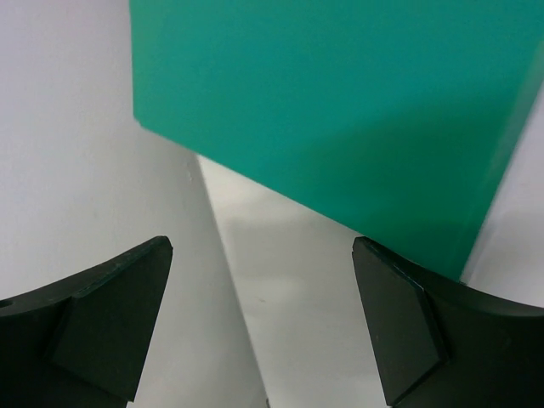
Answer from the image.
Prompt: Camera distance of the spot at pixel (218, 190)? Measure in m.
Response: 0.208 m.

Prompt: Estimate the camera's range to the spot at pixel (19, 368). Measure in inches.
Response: 2.5 in.

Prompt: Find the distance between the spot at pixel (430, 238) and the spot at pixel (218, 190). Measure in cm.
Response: 12.8 cm.

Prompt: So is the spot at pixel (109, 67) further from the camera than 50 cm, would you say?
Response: No.

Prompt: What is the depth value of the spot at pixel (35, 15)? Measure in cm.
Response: 26.0 cm.

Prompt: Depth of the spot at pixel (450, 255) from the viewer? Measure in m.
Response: 0.121 m.

